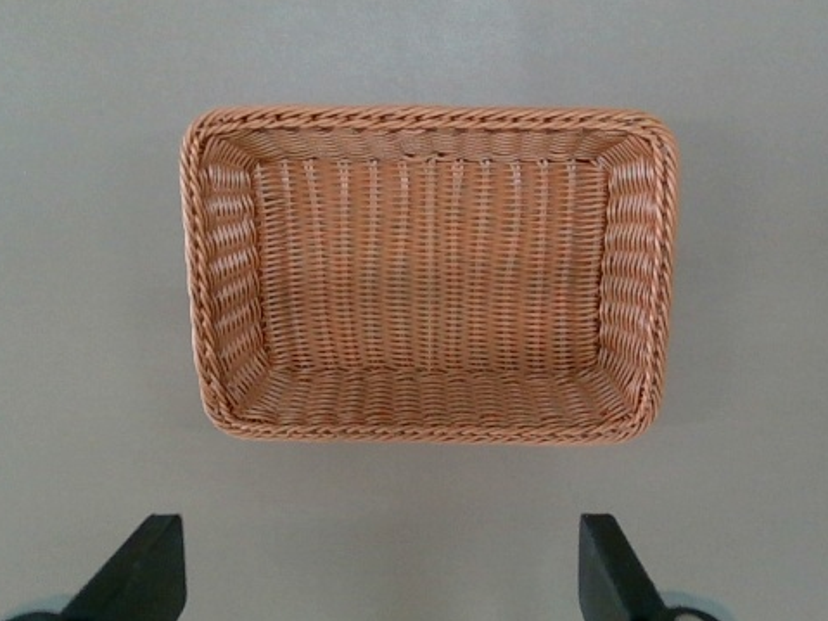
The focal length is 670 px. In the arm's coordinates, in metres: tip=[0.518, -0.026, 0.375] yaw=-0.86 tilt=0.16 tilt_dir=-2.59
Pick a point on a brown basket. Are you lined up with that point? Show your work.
Brown basket: at (414, 272)
Spot straight below the gripper: (424, 238)
Error right in the image: about -0.009 m
Error up in the image: about -0.027 m
Image right, in the arm's axes = (cos(yaw), sin(yaw)) = (cos(-0.86), sin(-0.86)) = (0.652, -0.758)
Image up, in the arm's axes = (-sin(yaw), cos(yaw)) = (0.758, 0.652)
Move = error right * image right + error up * image up = -0.009 * (0.652, -0.758) + (-0.027) * (0.758, 0.652) = (-0.026, -0.011) m
Goal = tip + move = (0.518, -0.026) + (-0.026, -0.011) = (0.492, -0.037) m
Length of the move = sqrt((-0.026)^2 + (-0.011)^2) = 0.028 m
Lined up (within 0.02 m)? 0.028 >= 0.02, so no
